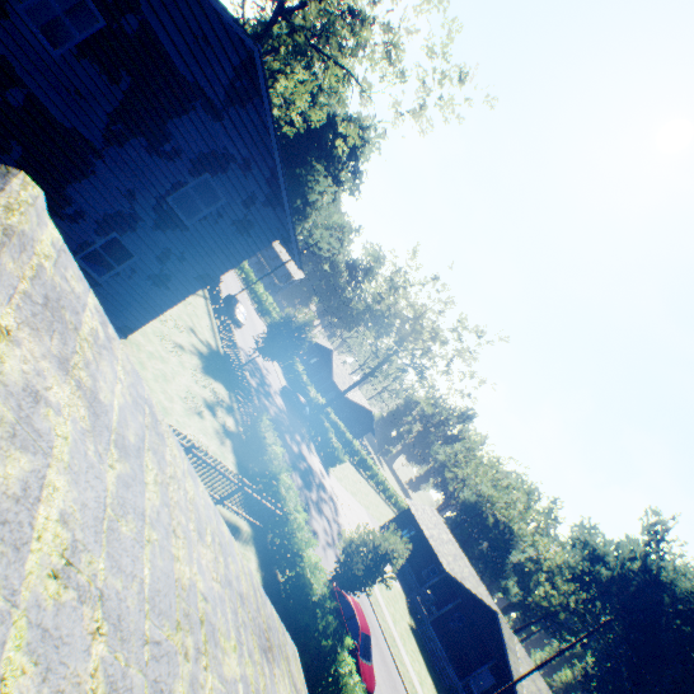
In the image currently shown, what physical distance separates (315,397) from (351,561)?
2905 cm

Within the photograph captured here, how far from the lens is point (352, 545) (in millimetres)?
18916

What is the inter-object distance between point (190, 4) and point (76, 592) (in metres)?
14.4

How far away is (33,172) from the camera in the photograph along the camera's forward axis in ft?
39.2

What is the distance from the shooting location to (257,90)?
12865 millimetres

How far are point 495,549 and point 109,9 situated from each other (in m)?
75.0

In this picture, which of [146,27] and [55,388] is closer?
[55,388]

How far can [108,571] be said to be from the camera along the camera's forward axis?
1.42 m

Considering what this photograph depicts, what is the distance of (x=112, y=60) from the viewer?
37.3 ft

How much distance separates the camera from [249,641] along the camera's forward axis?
3.16 meters

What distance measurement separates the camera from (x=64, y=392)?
1.58 meters

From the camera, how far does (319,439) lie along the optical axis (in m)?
46.9

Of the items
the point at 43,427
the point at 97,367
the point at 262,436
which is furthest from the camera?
the point at 262,436

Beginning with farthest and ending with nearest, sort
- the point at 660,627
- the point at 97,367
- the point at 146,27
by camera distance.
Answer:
1. the point at 660,627
2. the point at 146,27
3. the point at 97,367

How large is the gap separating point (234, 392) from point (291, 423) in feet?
38.1

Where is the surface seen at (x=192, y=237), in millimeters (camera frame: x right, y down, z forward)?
(-5301, -3722, 14353)

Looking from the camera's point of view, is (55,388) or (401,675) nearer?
(55,388)

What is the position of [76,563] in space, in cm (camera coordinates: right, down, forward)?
(-85, 68, 126)

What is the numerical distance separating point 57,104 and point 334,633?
19182 mm

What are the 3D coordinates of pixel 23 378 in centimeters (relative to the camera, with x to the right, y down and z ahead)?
(-105, 11, 134)

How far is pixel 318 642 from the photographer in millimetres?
14214

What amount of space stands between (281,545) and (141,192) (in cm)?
1471
